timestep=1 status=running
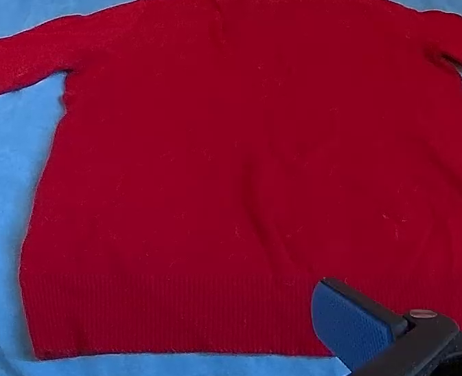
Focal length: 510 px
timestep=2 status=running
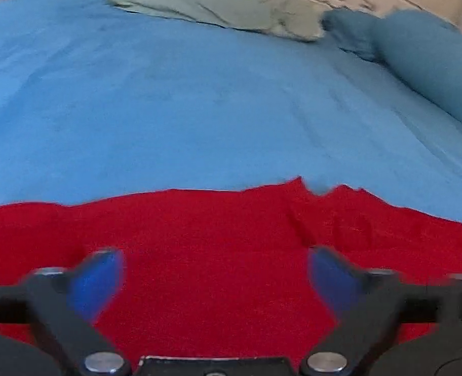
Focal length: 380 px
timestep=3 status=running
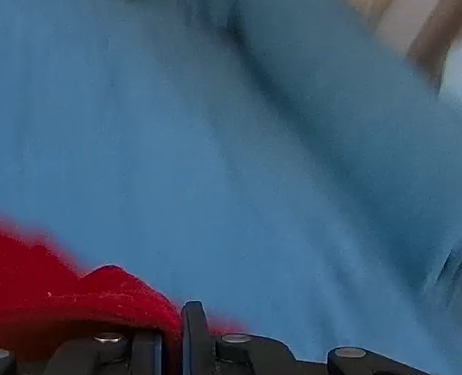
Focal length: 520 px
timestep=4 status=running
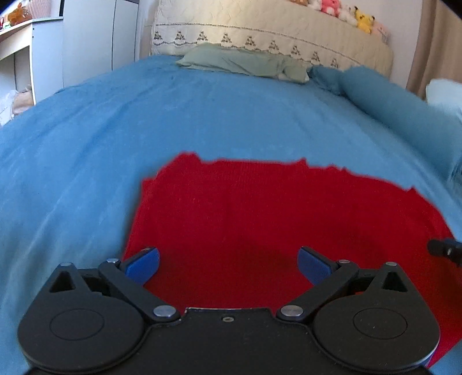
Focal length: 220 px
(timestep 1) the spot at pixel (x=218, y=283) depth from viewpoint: 357 mm
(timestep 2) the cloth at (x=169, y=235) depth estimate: 256 mm
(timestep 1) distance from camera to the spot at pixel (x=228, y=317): 341 mm
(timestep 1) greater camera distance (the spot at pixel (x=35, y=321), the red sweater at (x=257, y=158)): the red sweater at (x=257, y=158)
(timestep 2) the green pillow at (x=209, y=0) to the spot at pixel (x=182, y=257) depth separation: 779 mm
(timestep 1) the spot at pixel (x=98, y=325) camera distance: 331 mm
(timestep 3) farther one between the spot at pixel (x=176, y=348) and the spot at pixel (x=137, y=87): the spot at pixel (x=137, y=87)
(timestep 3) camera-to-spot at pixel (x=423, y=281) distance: 569 mm
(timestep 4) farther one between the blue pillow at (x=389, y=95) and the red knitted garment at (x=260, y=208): the blue pillow
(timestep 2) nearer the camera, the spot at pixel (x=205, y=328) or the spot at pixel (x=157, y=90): the spot at pixel (x=205, y=328)
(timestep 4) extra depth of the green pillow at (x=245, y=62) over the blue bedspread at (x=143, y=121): 569 mm
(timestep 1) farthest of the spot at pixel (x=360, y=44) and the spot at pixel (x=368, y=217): the spot at pixel (x=360, y=44)
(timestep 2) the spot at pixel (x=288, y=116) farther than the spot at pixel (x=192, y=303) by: 305 mm
